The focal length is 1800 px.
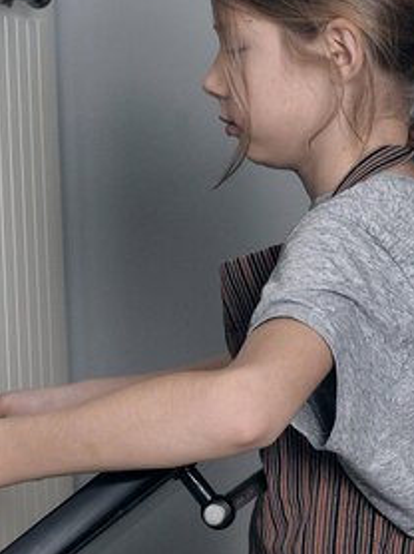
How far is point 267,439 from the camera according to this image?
134 cm

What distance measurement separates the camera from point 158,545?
2.42 meters

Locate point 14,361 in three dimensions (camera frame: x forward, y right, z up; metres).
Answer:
(2.04, -0.22, -0.10)

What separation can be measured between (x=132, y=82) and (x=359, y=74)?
851 millimetres

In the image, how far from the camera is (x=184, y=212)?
2.38 meters

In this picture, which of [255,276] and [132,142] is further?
[132,142]

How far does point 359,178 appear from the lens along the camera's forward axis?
5.08 feet

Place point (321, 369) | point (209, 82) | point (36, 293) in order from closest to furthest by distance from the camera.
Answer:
1. point (321, 369)
2. point (209, 82)
3. point (36, 293)

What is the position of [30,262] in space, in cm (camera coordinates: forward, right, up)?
(209, -21, 2)

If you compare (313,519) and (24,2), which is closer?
(313,519)

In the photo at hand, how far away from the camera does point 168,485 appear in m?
1.49

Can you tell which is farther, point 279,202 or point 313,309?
point 279,202

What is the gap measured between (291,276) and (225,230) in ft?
3.18

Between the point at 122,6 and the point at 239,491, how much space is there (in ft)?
3.36

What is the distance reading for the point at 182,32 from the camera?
7.70 ft

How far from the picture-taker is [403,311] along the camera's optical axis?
4.80 feet

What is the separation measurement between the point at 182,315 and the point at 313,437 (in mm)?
951

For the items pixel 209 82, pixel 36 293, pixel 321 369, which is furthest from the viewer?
pixel 36 293

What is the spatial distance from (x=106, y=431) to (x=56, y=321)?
807mm

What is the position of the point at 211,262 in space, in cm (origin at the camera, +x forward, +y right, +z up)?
(238, 1, 2)

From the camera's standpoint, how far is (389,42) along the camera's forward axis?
5.04ft

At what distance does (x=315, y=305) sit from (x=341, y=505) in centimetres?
23

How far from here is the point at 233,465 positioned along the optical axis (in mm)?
2383
